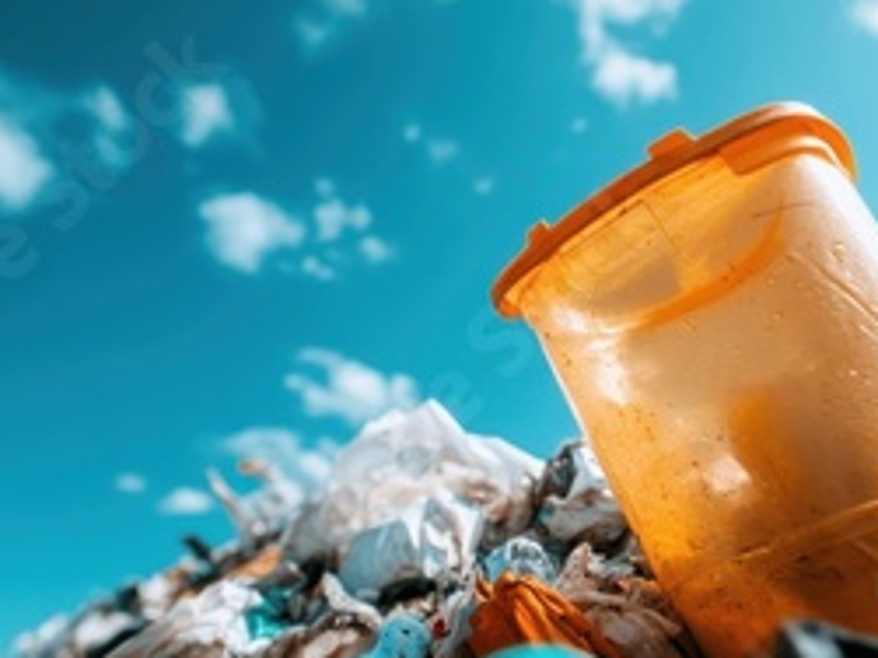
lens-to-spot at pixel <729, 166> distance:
31 centimeters
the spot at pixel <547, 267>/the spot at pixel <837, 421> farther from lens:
the spot at pixel <547, 267>
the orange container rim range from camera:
31 centimeters
